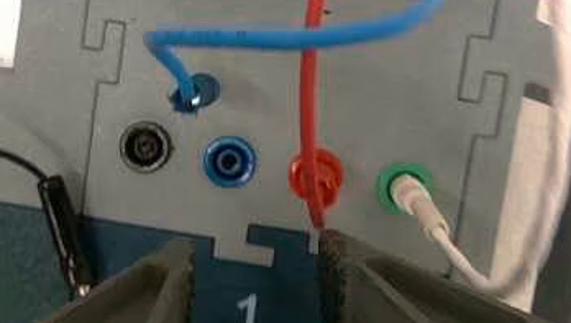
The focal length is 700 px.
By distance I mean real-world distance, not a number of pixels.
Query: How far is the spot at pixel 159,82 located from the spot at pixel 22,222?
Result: 5.5 cm
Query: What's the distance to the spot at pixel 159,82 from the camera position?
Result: 18.3 cm
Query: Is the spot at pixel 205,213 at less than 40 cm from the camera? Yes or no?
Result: yes
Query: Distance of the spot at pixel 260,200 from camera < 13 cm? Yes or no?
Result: no
